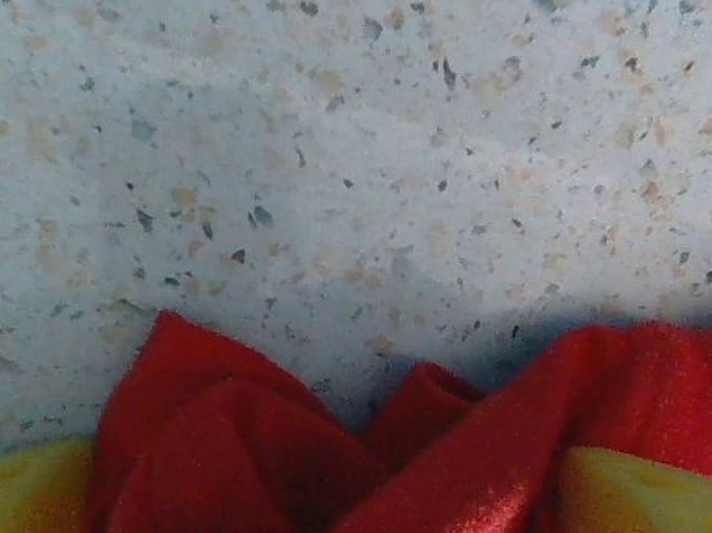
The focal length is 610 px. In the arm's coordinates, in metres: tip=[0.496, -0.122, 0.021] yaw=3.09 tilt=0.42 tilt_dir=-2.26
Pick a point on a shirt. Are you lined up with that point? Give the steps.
Shirt: at (274, 490)
Spot straight below the gripper: (326, 476)
Gap right in the picture ≈ -0.009 m
Gap up in the picture ≈ 0.002 m
Picture right, in the arm's axes = (cos(yaw), sin(yaw)) = (cos(3.09), sin(3.09)) = (-0.999, 0.052)
Picture up, in the arm's axes = (-sin(yaw), cos(yaw)) = (-0.052, -0.999)
Move = gap right * picture right + gap up * picture up = -0.009 * (-0.999, 0.052) + 0.002 * (-0.052, -0.999) = (0.009, -0.002) m
Target = tip + move = (0.496, -0.122) + (0.009, -0.002) = (0.505, -0.124) m
Distance to move = sqrt(0.009^2 + (-0.002)^2) = 0.009 m
Lined up (within 0.02 m)? 0.009 < 0.02, so yes
